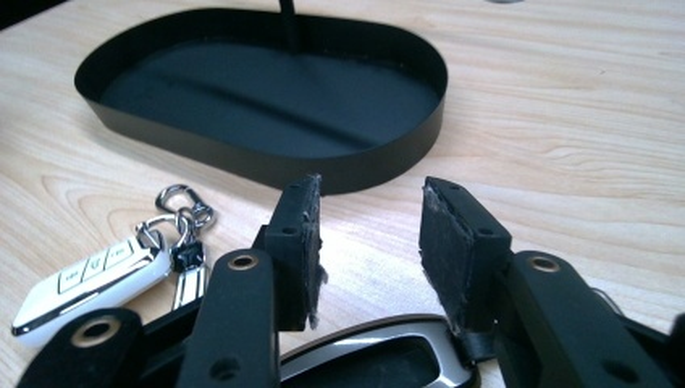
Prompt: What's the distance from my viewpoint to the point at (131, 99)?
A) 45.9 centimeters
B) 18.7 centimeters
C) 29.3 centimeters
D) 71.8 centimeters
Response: C) 29.3 centimeters

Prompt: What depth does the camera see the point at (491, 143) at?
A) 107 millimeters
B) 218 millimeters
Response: B) 218 millimeters

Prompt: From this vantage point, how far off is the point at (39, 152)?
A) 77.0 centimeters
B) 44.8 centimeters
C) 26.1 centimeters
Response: C) 26.1 centimeters

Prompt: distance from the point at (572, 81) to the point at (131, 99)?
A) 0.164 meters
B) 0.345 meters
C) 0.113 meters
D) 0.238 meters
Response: B) 0.345 meters

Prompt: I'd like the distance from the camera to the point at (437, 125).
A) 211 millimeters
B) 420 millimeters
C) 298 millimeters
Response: A) 211 millimeters

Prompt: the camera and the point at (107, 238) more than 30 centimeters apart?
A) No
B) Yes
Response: A) No

